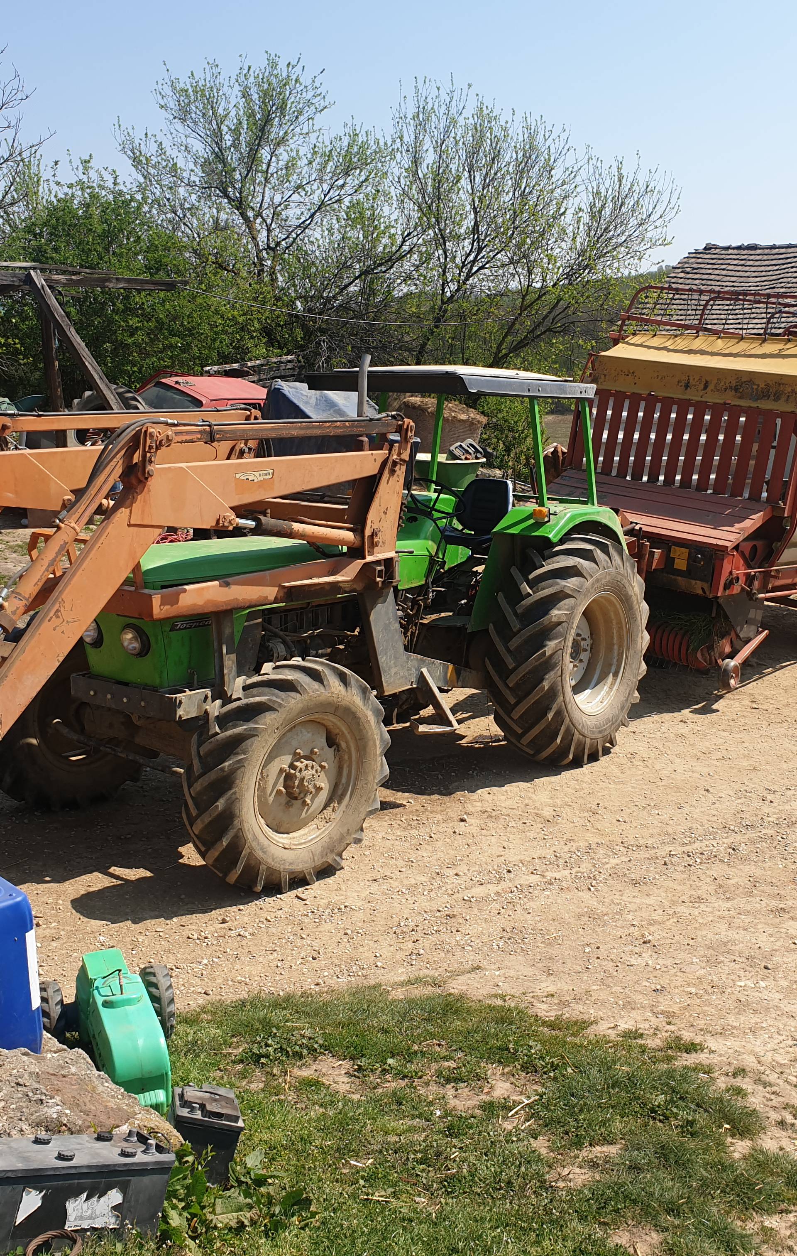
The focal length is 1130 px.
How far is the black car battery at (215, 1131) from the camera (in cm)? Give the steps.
Edges: (191, 1084), (221, 1184)
Real span ≈ 27.6 cm
Span in pixels = √((221 - 191)² + (1184 - 1084)²) = 104 px
Distance from the camera = focal length × real span / span in pixels = 1130 × 27.6 / 104 = 299.9 cm
